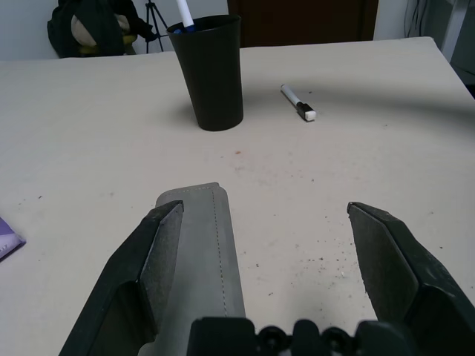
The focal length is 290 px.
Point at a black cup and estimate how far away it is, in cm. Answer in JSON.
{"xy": [208, 73], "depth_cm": 30.6}
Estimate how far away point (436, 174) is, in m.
0.242
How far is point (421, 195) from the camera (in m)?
0.227
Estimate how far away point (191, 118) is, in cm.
39.7
